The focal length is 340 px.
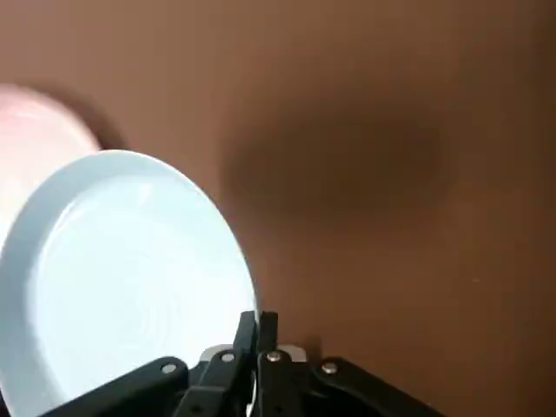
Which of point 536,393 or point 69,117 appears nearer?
point 69,117

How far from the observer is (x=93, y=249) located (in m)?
0.189

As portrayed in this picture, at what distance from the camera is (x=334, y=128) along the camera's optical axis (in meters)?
0.345

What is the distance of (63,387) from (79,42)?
11.82 inches

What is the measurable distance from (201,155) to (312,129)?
116 millimetres

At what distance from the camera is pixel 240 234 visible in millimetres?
355

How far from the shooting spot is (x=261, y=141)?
342mm

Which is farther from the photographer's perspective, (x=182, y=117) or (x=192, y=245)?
(x=182, y=117)

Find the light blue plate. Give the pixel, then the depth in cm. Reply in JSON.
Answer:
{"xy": [114, 277], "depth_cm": 18.7}

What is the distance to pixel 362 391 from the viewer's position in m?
0.091

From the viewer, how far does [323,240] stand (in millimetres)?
361

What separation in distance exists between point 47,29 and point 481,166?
1.498 feet

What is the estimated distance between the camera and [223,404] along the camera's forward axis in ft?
0.275

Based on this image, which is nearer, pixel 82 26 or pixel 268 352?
pixel 268 352

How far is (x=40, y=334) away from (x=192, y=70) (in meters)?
0.255

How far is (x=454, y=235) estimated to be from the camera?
36.7cm

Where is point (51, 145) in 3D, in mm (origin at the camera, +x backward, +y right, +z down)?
(-327, -223, -63)

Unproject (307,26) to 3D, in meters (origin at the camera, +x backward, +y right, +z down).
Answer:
(-0.329, 0.028, -0.181)
